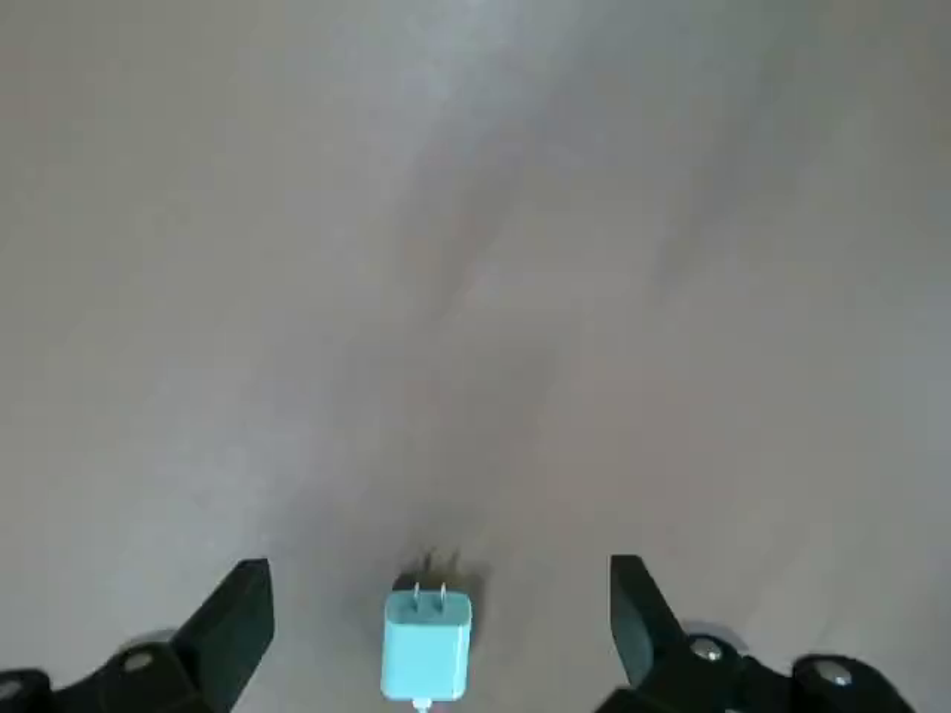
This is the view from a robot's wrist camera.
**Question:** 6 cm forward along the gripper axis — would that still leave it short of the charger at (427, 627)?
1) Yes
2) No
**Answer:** 1)

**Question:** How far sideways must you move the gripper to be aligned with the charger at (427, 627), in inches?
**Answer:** 0.6 in to the left

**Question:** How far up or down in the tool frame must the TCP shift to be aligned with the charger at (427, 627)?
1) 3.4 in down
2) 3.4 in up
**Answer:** 1)

